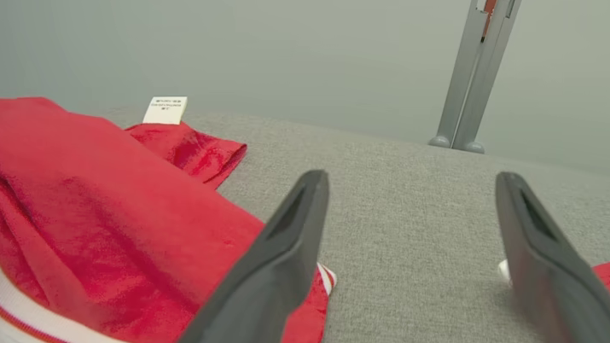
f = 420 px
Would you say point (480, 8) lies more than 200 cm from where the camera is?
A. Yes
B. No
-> B
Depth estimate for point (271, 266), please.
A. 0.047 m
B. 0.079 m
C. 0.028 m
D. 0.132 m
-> B
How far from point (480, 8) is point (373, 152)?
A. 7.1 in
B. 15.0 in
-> B
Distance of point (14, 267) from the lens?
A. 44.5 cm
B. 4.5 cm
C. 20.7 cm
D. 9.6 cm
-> C
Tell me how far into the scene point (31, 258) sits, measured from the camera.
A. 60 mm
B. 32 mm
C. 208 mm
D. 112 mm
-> C
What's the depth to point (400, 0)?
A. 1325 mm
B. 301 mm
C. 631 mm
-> C
